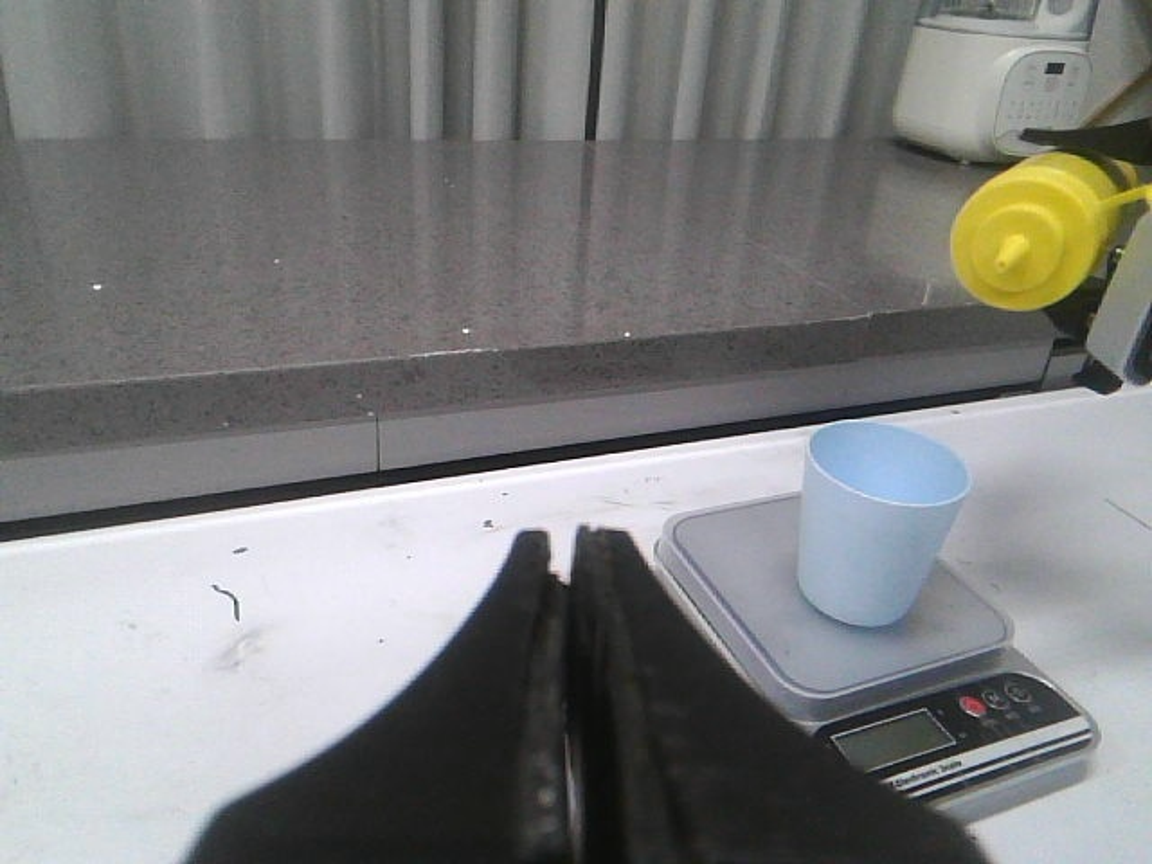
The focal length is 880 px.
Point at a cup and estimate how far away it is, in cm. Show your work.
Pixel: (866, 580)
Endpoints: (865, 626), (894, 426)
Apparent size = √((894 − 865)² + (626 − 426)²) = 202 px
Actual size ≈ 10.1 cm
Distance = focal length × actual size / apparent size = 880 × 10.1 / 202 = 44.0 cm
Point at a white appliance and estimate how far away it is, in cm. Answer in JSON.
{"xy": [998, 71], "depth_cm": 112.5}
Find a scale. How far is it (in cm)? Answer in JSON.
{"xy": [926, 701], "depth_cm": 42.2}
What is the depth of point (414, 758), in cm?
6.7
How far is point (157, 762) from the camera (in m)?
0.388
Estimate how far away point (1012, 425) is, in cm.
73.2
